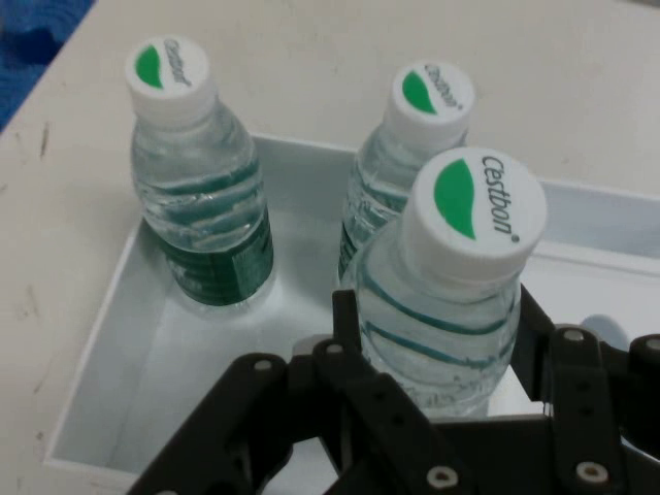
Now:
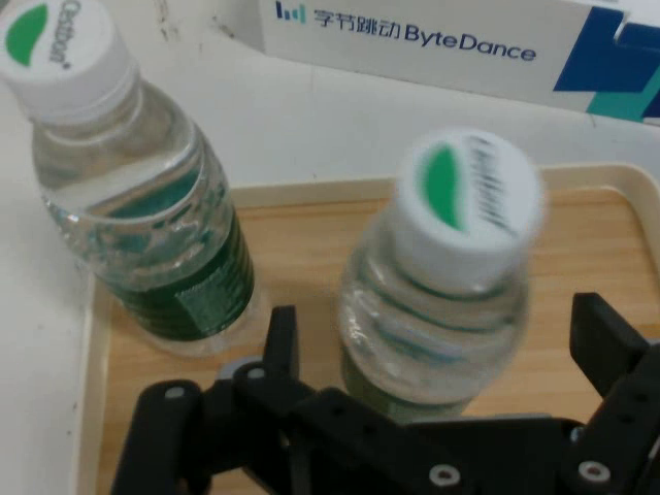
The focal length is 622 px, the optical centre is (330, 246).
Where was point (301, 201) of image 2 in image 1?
out of view
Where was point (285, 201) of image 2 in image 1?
out of view
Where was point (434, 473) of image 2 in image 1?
on the gripper
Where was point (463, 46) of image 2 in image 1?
out of view
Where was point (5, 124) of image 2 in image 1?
out of view
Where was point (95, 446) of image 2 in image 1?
out of view
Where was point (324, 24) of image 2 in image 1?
out of view
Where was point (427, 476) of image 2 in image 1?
on the gripper
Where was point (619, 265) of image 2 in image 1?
out of view
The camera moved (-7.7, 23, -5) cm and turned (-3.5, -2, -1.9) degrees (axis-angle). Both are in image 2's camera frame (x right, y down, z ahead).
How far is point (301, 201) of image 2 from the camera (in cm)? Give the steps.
Same point in image 1: out of view, so can't triangulate
Estimated depth ~ 34.4 cm
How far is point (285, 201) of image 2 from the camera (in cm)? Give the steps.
Same point in image 1: out of view, so can't triangulate
Estimated depth ~ 34.3 cm
